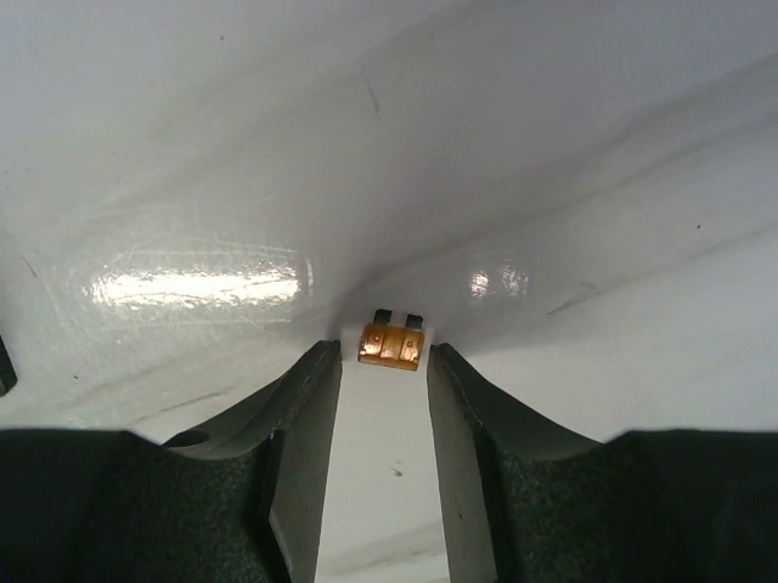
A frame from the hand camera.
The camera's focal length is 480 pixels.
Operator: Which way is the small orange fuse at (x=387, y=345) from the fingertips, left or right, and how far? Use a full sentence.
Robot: To line the gripper up with the small orange fuse at (x=387, y=345), it needs to move 0.004m to the right.
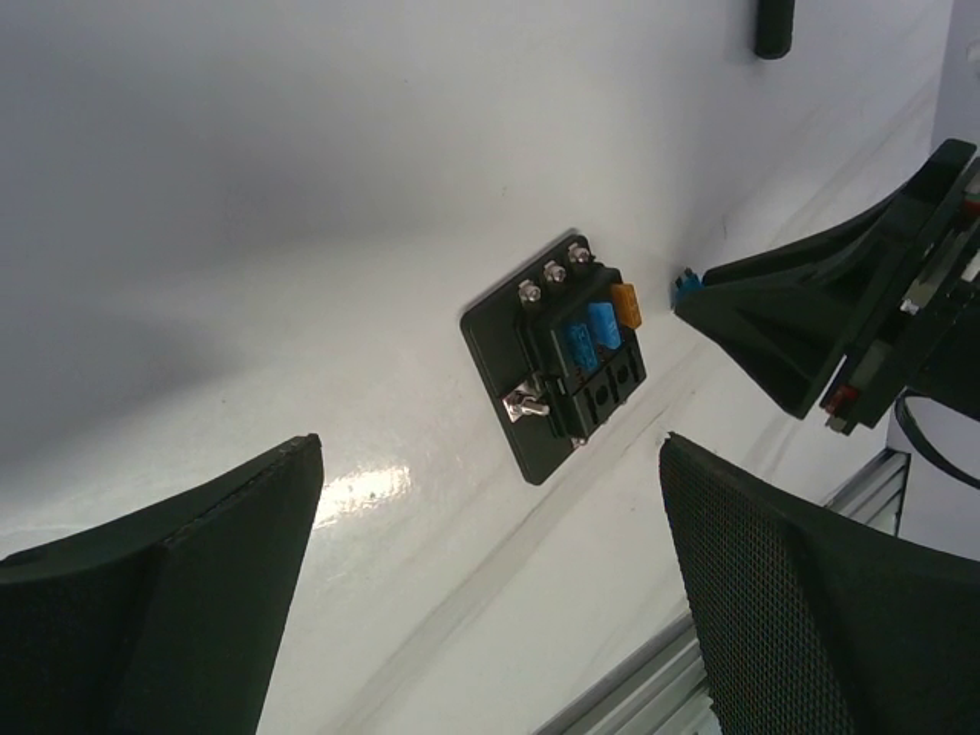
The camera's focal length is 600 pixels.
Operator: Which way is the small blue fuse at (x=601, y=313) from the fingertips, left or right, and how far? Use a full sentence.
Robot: To line the gripper up with the small blue fuse at (x=601, y=313), it needs to move 0.049m to the right.
